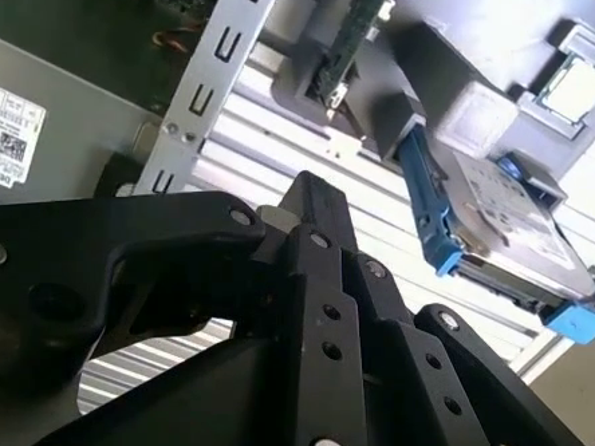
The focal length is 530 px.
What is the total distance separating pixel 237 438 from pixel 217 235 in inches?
1.70

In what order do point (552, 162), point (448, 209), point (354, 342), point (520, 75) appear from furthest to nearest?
point (552, 162) > point (520, 75) > point (448, 209) > point (354, 342)

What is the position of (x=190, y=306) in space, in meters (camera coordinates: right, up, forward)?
(-0.022, -0.017, 0.107)

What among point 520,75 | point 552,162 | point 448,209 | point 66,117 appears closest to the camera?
point 66,117

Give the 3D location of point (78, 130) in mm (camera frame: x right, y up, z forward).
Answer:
(-87, 37, 209)

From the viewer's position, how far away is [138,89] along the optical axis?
0.706ft

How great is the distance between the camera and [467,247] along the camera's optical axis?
9.56 inches

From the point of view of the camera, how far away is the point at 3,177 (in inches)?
8.71

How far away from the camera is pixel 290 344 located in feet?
0.265

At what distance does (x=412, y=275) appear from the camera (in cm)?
44.1

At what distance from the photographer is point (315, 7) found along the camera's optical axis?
0.329 meters

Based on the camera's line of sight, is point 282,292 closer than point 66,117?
Yes

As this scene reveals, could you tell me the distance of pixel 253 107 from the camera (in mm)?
365

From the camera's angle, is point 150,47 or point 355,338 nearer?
point 355,338

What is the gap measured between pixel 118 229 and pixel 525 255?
0.228 m

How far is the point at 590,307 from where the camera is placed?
25.9 cm

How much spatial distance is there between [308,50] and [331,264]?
0.830ft

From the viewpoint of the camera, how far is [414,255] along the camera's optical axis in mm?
431

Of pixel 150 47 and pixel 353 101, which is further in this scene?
pixel 353 101

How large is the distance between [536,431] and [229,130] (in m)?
0.314

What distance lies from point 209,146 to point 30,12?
0.559ft

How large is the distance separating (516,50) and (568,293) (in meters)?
0.164

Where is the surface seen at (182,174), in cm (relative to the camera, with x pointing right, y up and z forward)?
(-4.4, 1.9, 20.3)
